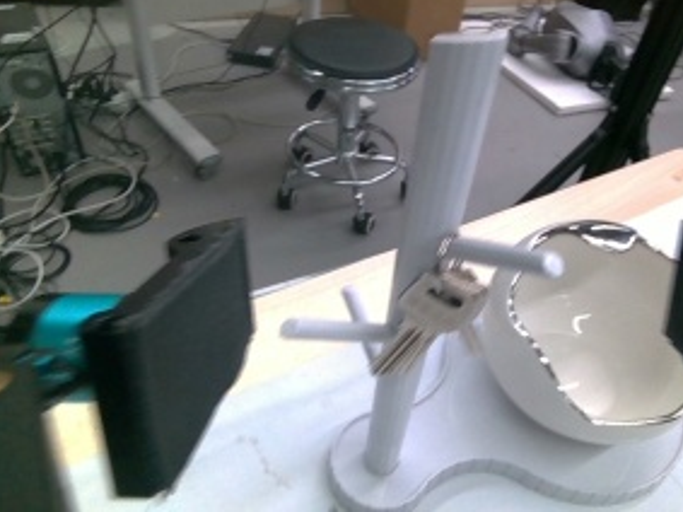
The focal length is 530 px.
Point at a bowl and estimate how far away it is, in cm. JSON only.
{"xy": [587, 365], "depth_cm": 34.6}
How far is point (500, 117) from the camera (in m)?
1.976
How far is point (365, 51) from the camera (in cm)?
118.2
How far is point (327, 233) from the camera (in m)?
1.366
